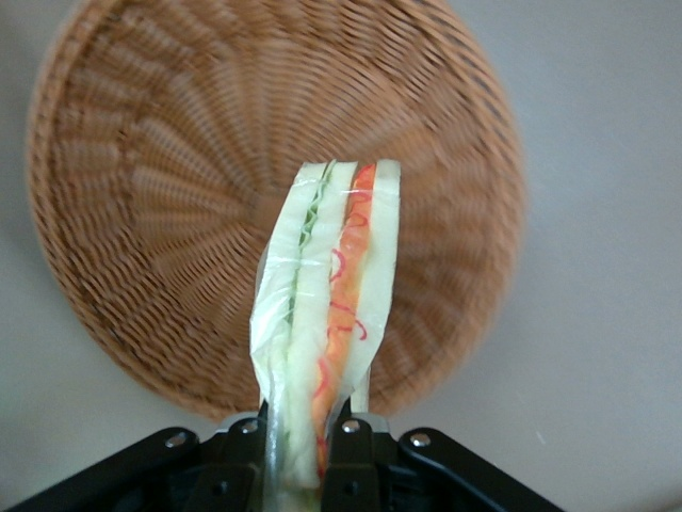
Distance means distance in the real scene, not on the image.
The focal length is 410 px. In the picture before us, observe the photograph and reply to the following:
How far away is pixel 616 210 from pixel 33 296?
17.57 inches

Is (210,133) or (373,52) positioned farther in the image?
(210,133)

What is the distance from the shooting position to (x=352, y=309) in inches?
5.41

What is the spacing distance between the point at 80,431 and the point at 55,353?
0.265 ft

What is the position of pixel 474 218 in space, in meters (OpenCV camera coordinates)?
(0.076, -0.025, 0.240)

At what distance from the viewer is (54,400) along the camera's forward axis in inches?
14.80

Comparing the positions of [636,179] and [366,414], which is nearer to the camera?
[366,414]

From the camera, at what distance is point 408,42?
0.216 meters

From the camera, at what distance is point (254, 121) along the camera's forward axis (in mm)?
266

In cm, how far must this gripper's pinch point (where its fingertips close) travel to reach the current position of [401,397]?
10.9

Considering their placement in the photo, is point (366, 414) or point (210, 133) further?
point (210, 133)

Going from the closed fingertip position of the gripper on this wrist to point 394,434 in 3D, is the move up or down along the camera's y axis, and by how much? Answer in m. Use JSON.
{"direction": "down", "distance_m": 0.087}

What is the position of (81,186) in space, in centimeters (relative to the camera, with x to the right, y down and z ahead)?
(-17.0, -4.9, 26.6)

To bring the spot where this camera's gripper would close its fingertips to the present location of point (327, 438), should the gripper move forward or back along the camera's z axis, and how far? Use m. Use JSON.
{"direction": "back", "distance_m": 0.042}

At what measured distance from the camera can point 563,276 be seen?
27.5cm

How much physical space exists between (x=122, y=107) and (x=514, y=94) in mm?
246

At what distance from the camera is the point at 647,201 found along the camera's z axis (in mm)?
254

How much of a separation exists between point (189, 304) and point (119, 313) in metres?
0.046

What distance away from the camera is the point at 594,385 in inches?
11.58

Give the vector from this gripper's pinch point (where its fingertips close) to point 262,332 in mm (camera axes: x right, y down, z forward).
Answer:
(-14, -30, -30)

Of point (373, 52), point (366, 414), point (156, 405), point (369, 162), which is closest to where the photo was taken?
point (366, 414)

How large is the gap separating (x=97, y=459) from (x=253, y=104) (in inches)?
14.17

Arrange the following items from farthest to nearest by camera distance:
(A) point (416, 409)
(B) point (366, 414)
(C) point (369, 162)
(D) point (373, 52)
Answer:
(A) point (416, 409) > (C) point (369, 162) > (D) point (373, 52) > (B) point (366, 414)

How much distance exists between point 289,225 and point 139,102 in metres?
0.184

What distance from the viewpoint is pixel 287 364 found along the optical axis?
0.128m

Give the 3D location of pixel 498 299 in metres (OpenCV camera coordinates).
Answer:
(0.086, 0.021, 0.229)

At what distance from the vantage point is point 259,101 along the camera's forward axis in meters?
0.262
